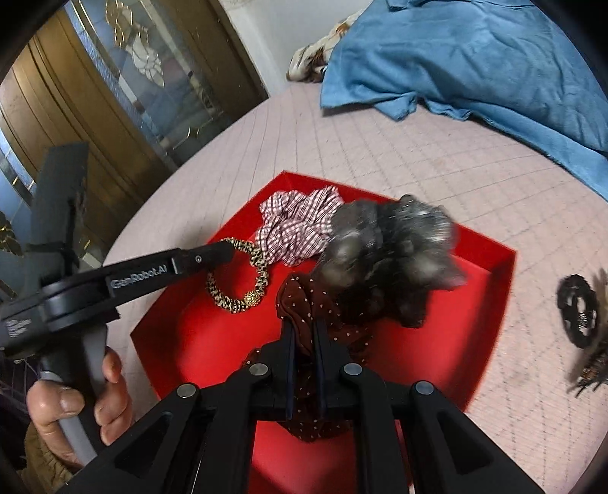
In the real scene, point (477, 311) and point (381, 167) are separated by 19.5 centimetres, point to point.
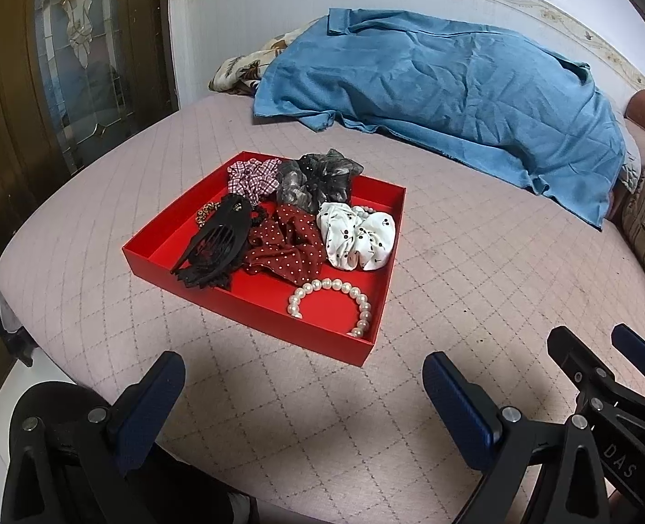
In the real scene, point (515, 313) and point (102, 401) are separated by 40.4 centimetres, point to point.
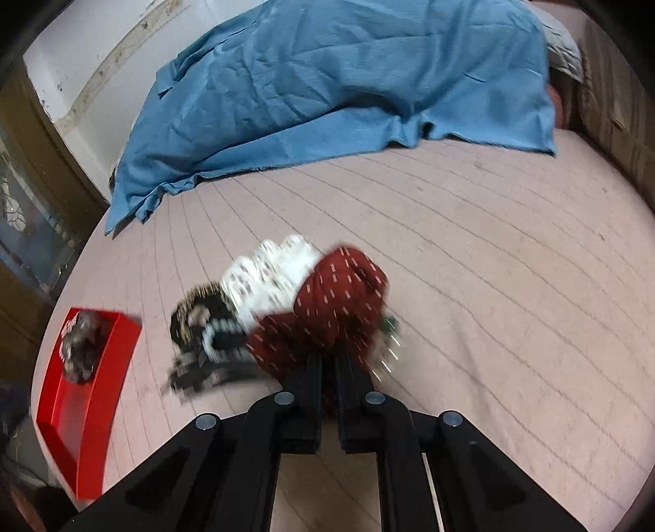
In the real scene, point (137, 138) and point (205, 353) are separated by 66.1 centimetres, point to point.
